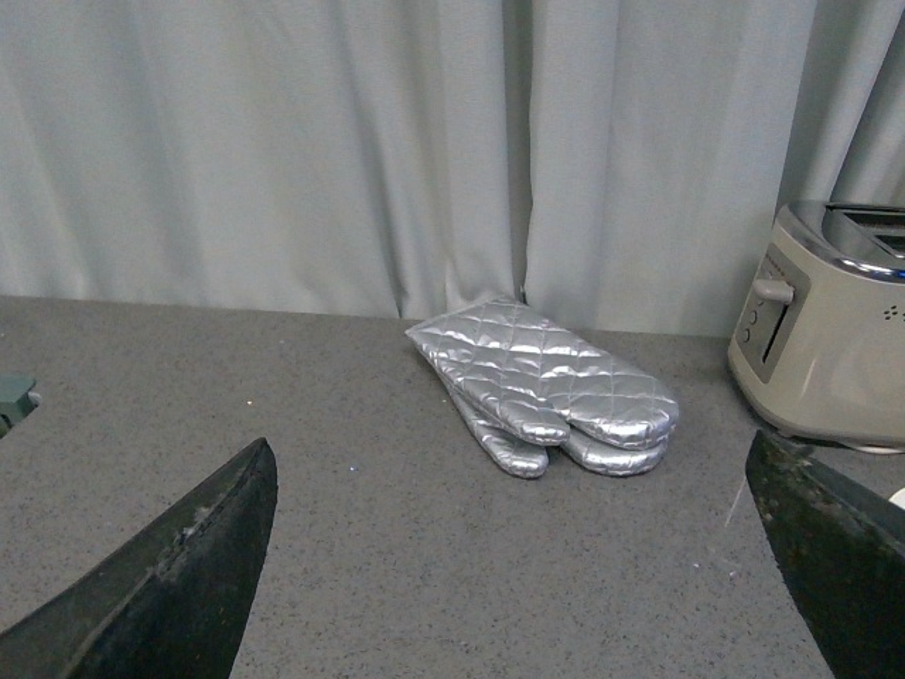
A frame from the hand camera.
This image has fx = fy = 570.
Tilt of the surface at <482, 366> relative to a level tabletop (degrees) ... 6
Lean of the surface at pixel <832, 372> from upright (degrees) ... 1
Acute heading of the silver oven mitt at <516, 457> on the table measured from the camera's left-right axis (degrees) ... 49
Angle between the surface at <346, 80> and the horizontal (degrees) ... 90
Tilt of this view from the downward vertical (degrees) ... 58
